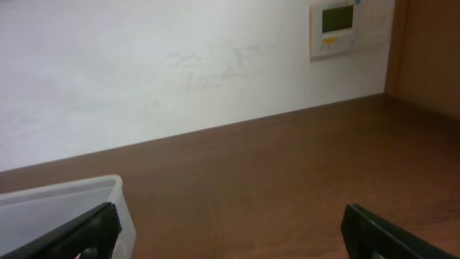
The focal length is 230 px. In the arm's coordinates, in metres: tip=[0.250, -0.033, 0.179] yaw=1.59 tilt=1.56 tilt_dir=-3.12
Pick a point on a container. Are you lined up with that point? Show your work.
Container: pixel (39, 208)
Spot straight below the gripper: below the image
Error right in the image: about -0.275 m
Error up in the image: about 0.161 m
Image right, in the arm's axes = (cos(yaw), sin(yaw)) = (cos(1.59), sin(1.59)) = (-0.019, 1.000)
Image up, in the arm's axes = (-sin(yaw), cos(yaw)) = (-1.000, -0.019)
Move = error right * image right + error up * image up = -0.275 * (-0.019, 1.000) + 0.161 * (-1.000, -0.019) = (-0.156, -0.278) m
New position = tip + move = (0.250, -0.033) + (-0.156, -0.278) = (0.094, -0.311) m
Distance to move = sqrt((-0.156)^2 + (-0.278)^2) = 0.319 m
Lined up (within 0.02 m)? 0.319 >= 0.02, so no
